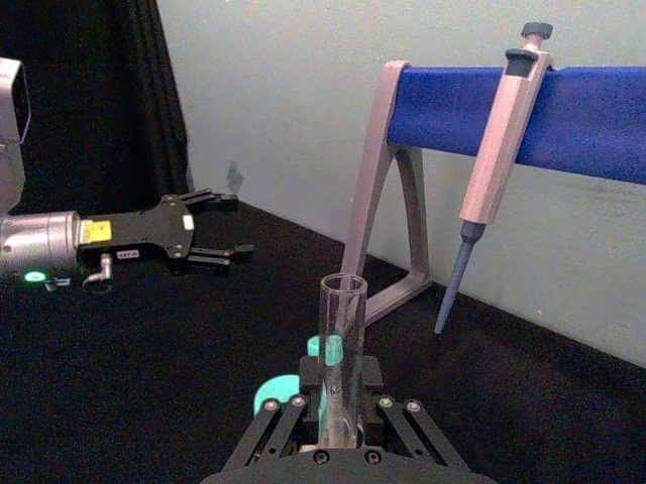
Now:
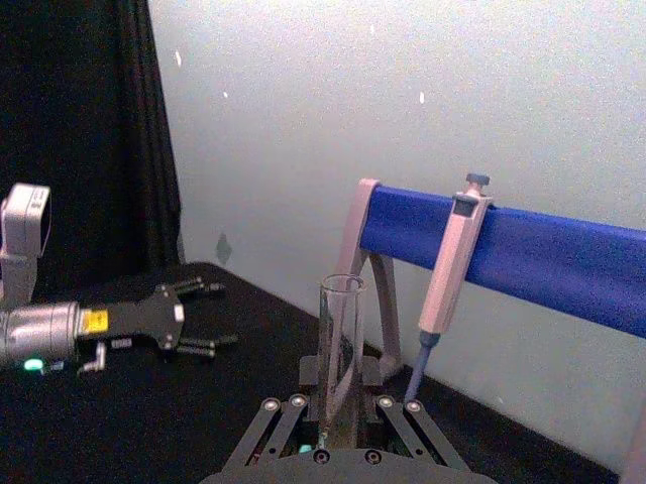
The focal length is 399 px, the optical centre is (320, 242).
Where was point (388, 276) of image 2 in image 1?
[416, 179]
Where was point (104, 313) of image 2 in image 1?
[106, 222]
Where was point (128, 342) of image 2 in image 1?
[135, 253]
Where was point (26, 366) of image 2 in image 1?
[27, 277]
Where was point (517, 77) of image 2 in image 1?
out of view
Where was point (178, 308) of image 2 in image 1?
[187, 218]
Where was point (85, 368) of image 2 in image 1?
[90, 279]
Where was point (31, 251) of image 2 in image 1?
[7, 135]
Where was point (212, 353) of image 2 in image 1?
[227, 262]
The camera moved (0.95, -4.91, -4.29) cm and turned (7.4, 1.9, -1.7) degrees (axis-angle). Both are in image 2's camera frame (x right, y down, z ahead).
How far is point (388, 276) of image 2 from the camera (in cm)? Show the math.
Same point in image 1: (416, 179)
Lens distortion: small
Without the rotation = (416, 179) rotated by (-7.4, -1.9, 1.7) degrees = (402, 234)
Parallax in y = 234 - 276 = -42 px
Pixels from centre = 234 - 242 = -8 px
Depth = (focal length * move down - pixels from centre * move ahead) / parallax = (399 * (-4.91) - (-8) * (-4.29)) / (-42) = (-1959.09 - 34.32) / (-42) = -1993.41 / (-42) = 47.5 cm
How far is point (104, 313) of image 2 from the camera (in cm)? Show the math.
Same point in image 1: (106, 222)
Lens distortion: small
Without the rotation = (106, 222) rotated by (-7.4, -1.9, 1.7) degrees = (88, 267)
Parallax in y = 267 - 313 = -46 px
Pixels from centre = 267 - 242 = 25 px
Depth = (focal length * move down - pixels from centre * move ahead) / parallax = (399 * (-4.91) - 25 * (-4.29)) / (-46) = (-1959.09 - (-107.25)) / (-46) = -1851.84 / (-46) = 40.3 cm
